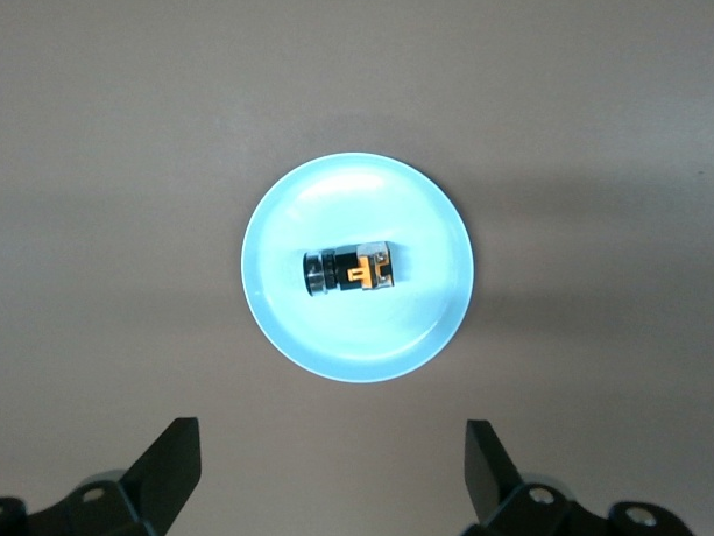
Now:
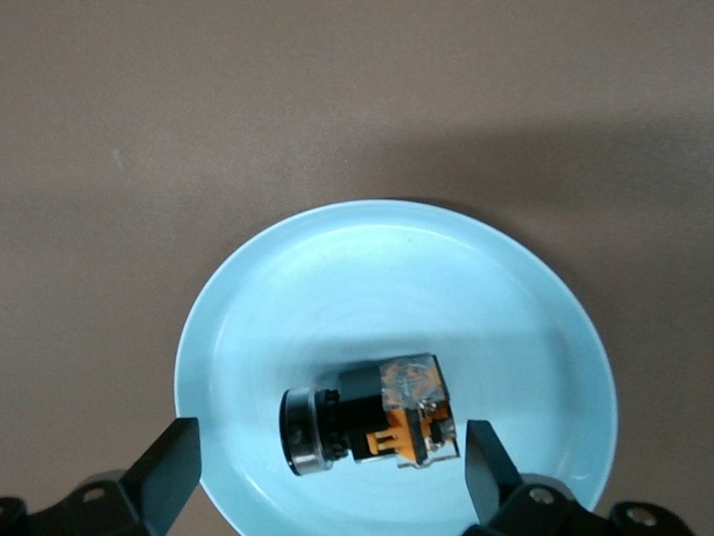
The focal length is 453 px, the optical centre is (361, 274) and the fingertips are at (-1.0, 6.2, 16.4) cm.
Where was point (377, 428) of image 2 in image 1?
[353, 266]
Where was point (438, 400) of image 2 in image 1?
[384, 254]
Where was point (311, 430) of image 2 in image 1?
[319, 267]
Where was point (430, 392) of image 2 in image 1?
[381, 250]
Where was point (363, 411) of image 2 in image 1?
[347, 259]
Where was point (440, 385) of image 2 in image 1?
[387, 250]
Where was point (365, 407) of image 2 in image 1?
[347, 257]
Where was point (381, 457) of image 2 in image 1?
[354, 285]
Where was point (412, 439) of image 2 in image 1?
[370, 274]
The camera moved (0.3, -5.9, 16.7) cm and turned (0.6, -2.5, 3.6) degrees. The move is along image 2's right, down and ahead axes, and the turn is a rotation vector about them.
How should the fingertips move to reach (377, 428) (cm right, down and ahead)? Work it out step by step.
Match in image 1: (353, 266)
Lens distortion: small
Corrected for the turn = (353, 266) rotated by (-0.6, 2.5, -3.6) degrees = (372, 271)
Disparity in y = 271 - 428 = -157 px
Pixels from centre = 271 - 274 = -3 px
Depth = (focal length * move down - pixels from centre * move ahead) / disparity = (453 * (-5.9) - (-3) * 16.7) / (-157) = (-2672.7 - (-50.1)) / (-157) = -2622.6 / (-157) = 16.7 cm
Right of the camera = (x - centre x) * depth / focal length = (377 - 361) * 16.7 / 453 = 0.6 cm
Down from the camera = (y - centre y) * depth / focal length = (428 - 274) * 16.7 / 453 = 5.7 cm
From the fingertips = (right, down, depth) - fingertips = (0.6, 5.7, 16.7) - (-1.0, 6.2, 16.4) = (1.6, -0.5, 0.3) cm
If I closed now, would that point be between the fingertips? yes
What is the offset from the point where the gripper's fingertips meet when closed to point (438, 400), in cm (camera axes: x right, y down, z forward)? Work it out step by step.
Match in image 1: (384, 254)
Lens distortion: small
Corrected for the turn = (384, 254) rotated by (-0.6, 2.5, -3.6) degrees = (403, 257)
Disparity in y = 257 - 400 = -143 px
Pixels from centre = 257 - 274 = -17 px
Depth = (focal length * move down - pixels from centre * move ahead) / disparity = (453 * (-5.9) - (-17) * 16.7) / (-143) = (-2672.7 - (-283.9)) / (-143) = -2388.8 / (-143) = 16.7 cm
Right of the camera = (x - centre x) * depth / focal length = (438 - 361) * 16.7 / 453 = 2.8 cm
Down from the camera = (y - centre y) * depth / focal length = (400 - 274) * 16.7 / 453 = 4.6 cm
From the fingertips = (right, down, depth) - fingertips = (2.8, 4.6, 16.7) - (-1.0, 6.2, 16.4) = (3.8, -1.6, 0.3) cm
If I closed now, would that point be between the fingertips? maybe
